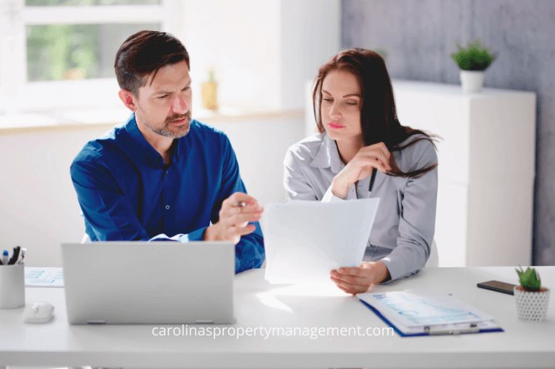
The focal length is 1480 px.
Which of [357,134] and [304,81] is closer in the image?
[357,134]

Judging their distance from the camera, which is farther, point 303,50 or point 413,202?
point 303,50

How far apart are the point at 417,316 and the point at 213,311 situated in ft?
1.57

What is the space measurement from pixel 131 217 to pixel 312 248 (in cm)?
72

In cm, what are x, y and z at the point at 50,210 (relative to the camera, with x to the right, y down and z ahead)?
(-115, 13, 749)

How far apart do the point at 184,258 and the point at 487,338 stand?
2.29 ft

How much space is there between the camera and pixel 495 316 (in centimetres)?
354

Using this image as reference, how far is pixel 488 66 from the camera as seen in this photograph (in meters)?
6.84

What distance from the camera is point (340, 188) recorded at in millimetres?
4441

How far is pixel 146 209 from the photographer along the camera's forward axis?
4482 mm

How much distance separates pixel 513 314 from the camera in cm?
357

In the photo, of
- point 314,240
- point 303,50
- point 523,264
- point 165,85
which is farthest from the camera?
point 303,50

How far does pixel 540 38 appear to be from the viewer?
668 cm

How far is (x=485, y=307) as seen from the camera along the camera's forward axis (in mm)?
3643

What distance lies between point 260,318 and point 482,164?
3354 mm

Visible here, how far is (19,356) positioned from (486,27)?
14.6 ft

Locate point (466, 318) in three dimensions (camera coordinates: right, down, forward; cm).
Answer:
(44, 31, 342)

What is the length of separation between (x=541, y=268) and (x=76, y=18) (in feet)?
15.8

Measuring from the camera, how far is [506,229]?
270 inches

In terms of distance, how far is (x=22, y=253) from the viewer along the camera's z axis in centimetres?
366

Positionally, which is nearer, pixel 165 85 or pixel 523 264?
pixel 165 85

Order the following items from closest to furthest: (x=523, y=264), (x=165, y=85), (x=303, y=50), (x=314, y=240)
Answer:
(x=314, y=240)
(x=165, y=85)
(x=523, y=264)
(x=303, y=50)

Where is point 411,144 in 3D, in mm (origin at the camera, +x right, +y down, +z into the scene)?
(416, -125, 4574)
